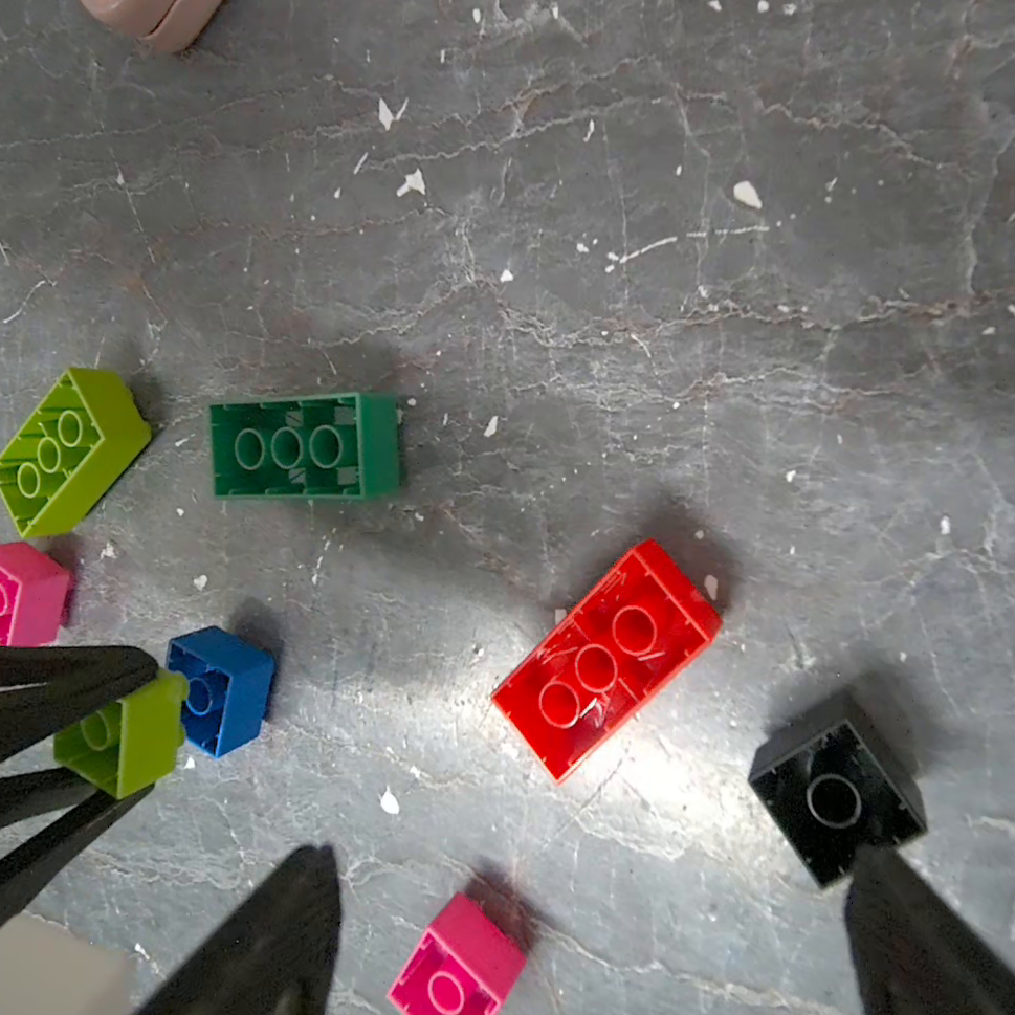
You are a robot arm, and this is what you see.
I want to know how far the longer lime green oblong brick @ (86,431) is from the blue brick @ (225,666). (Unit: millimeters)
~105 millimetres
Looking at the picture, what's the actual width of the longer lime green oblong brick @ (86,431) in millimeters?
I'd estimate 41 millimetres.
What is the depth value of the blue brick @ (225,666) in millimeters?
Roughly 254 millimetres.
How long is the longer lime green oblong brick @ (86,431) please in millimeters?
It's 71 millimetres long.
